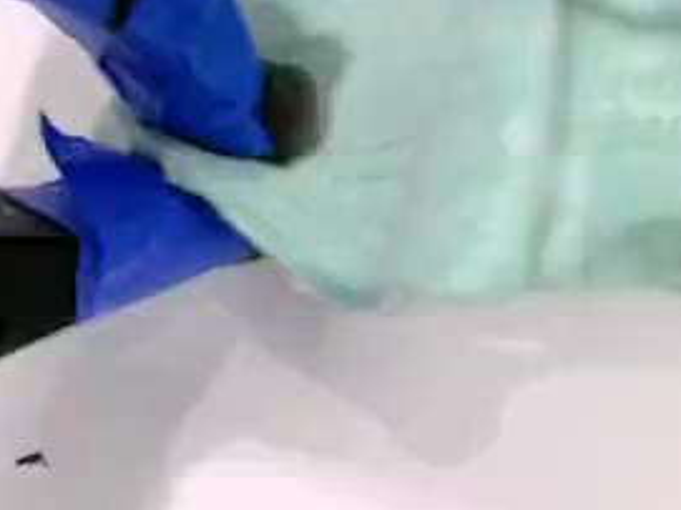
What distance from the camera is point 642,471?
11.3 cm

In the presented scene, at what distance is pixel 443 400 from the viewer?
12.8 centimetres

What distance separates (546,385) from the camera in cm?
12.0

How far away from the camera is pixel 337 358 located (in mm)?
141

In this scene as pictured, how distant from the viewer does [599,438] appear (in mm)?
116

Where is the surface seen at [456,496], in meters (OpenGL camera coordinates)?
(0.013, -0.030, -0.125)

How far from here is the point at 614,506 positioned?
114 mm

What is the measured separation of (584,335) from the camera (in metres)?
0.119

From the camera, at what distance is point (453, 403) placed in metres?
0.127

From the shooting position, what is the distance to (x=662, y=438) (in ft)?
0.367
